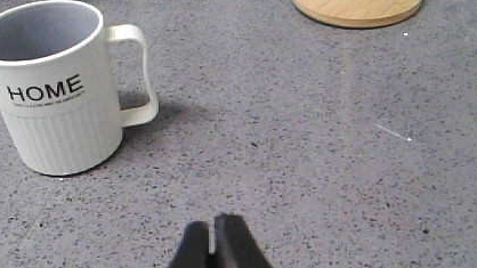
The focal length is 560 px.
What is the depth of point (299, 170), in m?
0.37
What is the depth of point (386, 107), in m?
0.42
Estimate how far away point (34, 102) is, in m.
0.34
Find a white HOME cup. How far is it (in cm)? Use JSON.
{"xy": [47, 91], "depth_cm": 33.6}
